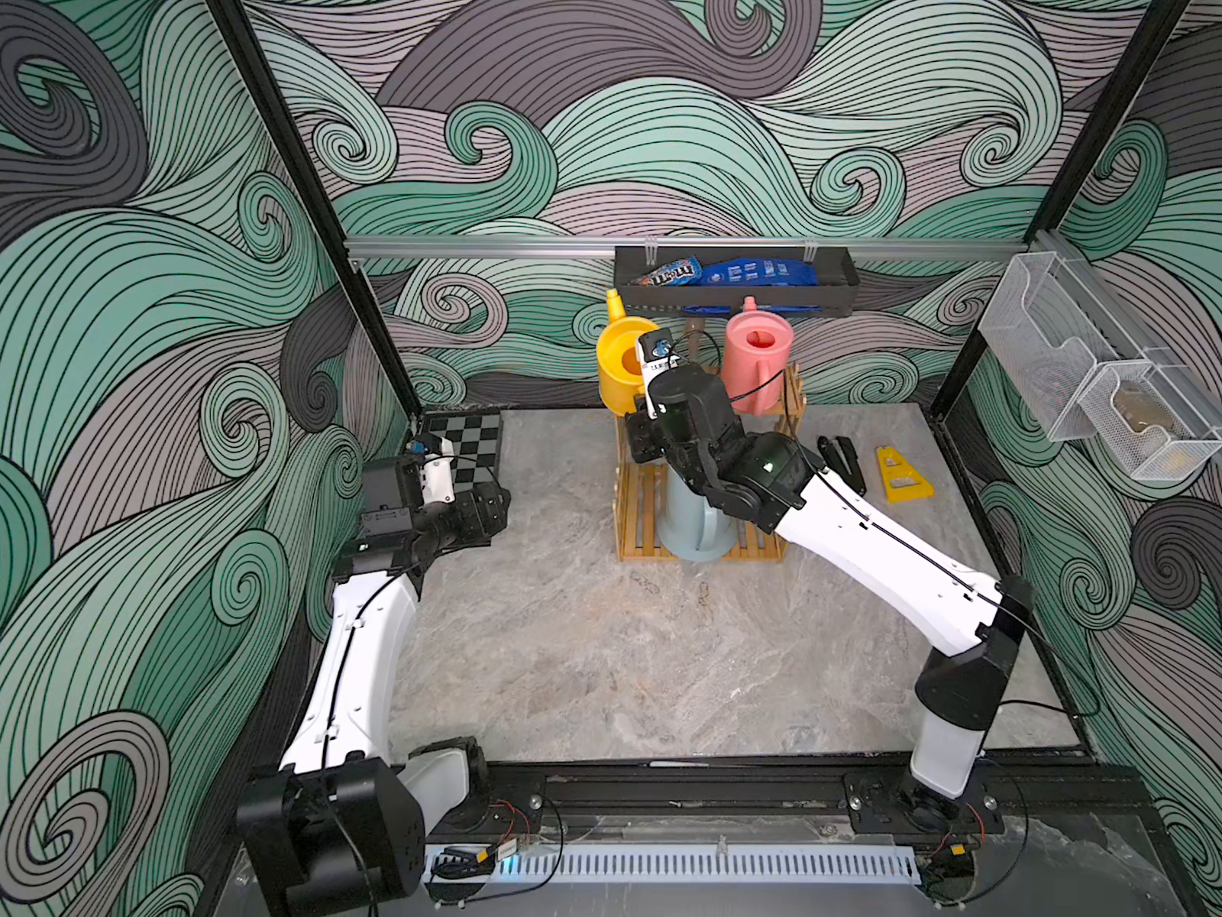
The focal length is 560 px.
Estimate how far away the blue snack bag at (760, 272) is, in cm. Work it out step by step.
Edges: (703, 272), (818, 272)
Actual size ≈ 20.1 cm
Size in the image = 818 − 703 = 115 px
Depth = focal length × actual size / size in the image = 560 × 20.1 / 115 = 97.9 cm
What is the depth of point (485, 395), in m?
1.261
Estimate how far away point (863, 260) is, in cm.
101.5
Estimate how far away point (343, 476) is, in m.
1.007
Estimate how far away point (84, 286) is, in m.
0.550
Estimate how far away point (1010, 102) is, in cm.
80.8
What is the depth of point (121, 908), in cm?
58.8
